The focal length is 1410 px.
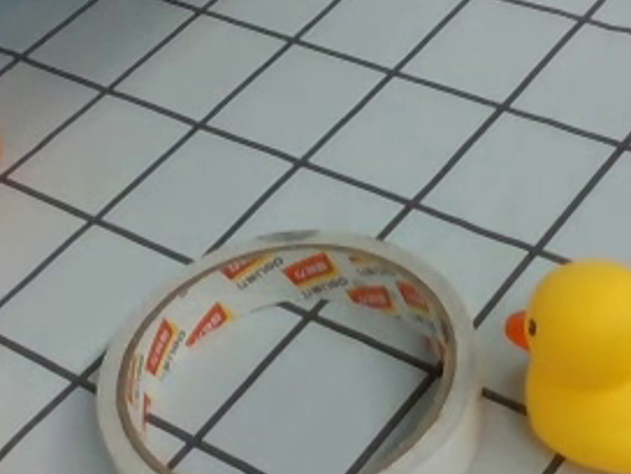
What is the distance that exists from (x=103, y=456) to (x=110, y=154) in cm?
12.1

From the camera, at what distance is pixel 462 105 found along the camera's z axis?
0.43 metres

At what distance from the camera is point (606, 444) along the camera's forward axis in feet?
1.00

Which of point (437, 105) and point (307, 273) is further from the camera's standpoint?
point (437, 105)

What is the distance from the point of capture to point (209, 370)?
360 millimetres

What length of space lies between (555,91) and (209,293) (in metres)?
0.13

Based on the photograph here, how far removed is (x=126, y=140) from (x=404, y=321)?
0.13 m

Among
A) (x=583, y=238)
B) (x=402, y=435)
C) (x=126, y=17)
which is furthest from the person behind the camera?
(x=126, y=17)

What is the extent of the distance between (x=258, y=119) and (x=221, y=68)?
0.03 m

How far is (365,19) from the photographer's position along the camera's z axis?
0.47 meters

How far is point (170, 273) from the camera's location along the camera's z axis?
1.287 feet

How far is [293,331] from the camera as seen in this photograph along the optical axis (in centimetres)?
36.6

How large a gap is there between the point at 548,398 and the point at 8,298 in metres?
0.16

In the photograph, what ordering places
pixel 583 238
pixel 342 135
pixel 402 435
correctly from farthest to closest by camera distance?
pixel 342 135 > pixel 583 238 > pixel 402 435

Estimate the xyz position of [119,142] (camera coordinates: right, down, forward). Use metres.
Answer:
(-0.061, -0.029, 0.441)

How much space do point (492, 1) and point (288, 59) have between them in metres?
0.07

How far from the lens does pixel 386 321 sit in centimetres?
36.2

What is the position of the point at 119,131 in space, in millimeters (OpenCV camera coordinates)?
(-61, -33, 445)

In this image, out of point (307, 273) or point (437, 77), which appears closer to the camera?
point (307, 273)

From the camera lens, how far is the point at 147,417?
1.150ft

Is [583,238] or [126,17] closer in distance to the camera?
[583,238]

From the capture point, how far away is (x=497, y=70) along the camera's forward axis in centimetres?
44.0

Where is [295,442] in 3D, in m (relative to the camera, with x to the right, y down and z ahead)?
(-0.005, 0.050, 0.338)
